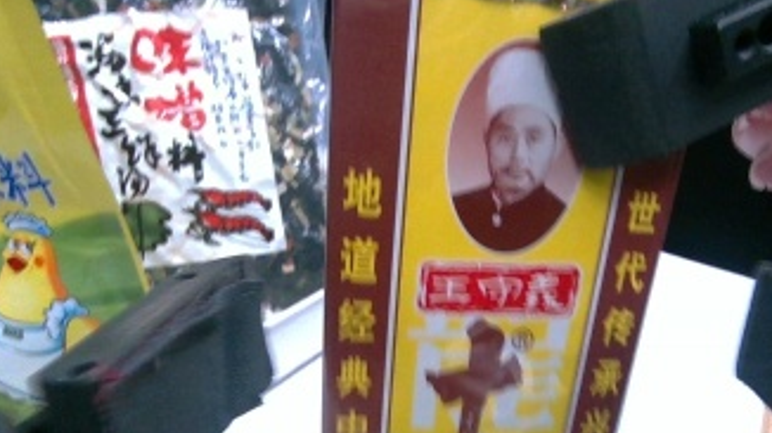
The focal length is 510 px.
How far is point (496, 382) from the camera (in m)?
0.080
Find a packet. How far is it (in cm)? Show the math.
Position in the image: (489, 278)
Edges: (331, 259), (653, 267)
Span in pixels = √((653 - 331)² + (267 - 259)²) = 322 px
Physical span ≈ 4.7 cm
Depth = focal length · physical span / span in pixels = 510 · 4.7 / 322 = 7.4 cm
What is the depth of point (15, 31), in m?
0.146
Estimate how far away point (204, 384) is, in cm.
8.4
